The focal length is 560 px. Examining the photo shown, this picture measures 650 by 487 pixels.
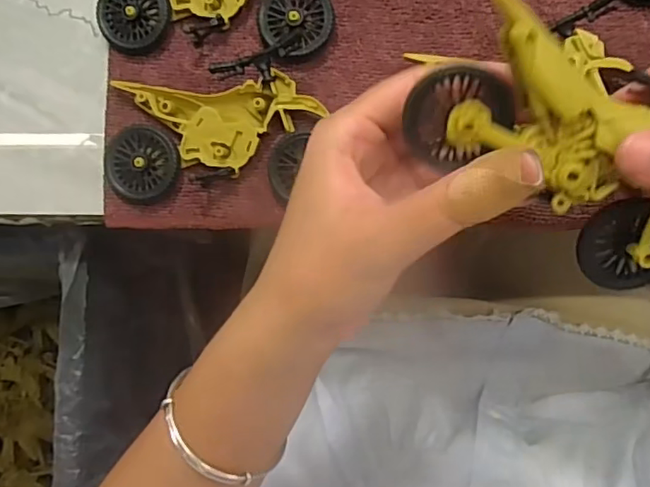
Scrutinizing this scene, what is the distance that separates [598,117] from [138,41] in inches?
8.80

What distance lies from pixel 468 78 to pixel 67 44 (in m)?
0.224

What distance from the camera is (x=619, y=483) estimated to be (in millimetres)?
346

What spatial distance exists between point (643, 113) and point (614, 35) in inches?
4.08

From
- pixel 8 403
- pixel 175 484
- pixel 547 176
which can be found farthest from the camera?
pixel 8 403

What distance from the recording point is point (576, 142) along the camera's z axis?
18.3 cm

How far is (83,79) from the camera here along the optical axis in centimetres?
30.5

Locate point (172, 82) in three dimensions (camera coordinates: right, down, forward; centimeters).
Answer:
(-7.8, -8.3, 29.3)

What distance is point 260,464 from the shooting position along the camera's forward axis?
25.0 centimetres

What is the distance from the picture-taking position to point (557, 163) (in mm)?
186

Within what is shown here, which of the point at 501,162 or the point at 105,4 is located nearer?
the point at 501,162

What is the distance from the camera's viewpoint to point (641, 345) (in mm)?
409

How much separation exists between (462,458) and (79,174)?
27.2 centimetres

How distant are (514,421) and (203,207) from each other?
250 mm

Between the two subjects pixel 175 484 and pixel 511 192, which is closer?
pixel 511 192

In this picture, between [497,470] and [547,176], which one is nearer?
[547,176]

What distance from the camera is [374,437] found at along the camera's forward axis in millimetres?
359

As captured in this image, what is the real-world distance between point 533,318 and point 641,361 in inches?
3.24

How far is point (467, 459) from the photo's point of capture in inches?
13.48

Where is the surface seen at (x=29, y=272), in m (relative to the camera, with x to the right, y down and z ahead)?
(-0.277, 0.026, 0.552)

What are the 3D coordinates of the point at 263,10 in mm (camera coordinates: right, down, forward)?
(-30, -115, 278)

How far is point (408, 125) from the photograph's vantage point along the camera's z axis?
196 mm

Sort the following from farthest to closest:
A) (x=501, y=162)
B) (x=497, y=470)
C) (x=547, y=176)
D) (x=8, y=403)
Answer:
(x=8, y=403) → (x=497, y=470) → (x=547, y=176) → (x=501, y=162)
